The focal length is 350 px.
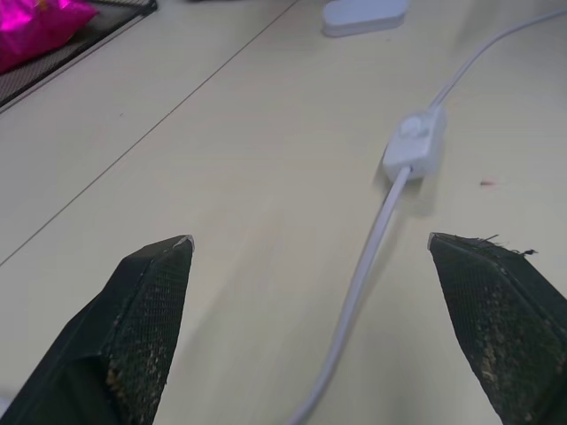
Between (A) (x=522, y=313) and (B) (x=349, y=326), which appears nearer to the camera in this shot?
(A) (x=522, y=313)

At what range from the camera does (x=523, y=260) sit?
7.2 cm

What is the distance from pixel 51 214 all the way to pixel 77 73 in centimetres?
18.4

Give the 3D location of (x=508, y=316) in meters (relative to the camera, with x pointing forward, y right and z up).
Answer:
(0.068, 0.044, -0.020)

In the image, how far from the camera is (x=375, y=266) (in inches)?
6.59

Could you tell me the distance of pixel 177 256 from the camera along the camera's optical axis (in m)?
0.089

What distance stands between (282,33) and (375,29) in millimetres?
86

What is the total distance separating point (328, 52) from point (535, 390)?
29.1 centimetres

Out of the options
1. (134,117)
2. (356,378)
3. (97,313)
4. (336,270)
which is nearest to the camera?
(97,313)

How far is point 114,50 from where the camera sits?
36.2cm

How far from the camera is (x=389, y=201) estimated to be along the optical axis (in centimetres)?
17.8

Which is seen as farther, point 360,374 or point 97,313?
point 360,374

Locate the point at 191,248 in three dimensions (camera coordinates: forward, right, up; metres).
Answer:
(0.101, -0.027, -0.010)

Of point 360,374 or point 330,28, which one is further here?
point 330,28

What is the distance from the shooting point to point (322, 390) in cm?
13.7

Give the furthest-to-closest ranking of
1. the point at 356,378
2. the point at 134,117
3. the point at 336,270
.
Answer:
the point at 134,117, the point at 336,270, the point at 356,378

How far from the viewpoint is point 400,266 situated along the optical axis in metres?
0.164

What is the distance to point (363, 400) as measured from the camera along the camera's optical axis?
129 millimetres

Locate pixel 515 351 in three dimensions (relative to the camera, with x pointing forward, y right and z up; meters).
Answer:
(0.067, 0.045, -0.027)

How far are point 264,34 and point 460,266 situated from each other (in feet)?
1.032

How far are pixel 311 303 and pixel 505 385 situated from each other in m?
0.098

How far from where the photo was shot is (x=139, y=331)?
0.215 feet

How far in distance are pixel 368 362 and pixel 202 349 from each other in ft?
0.238
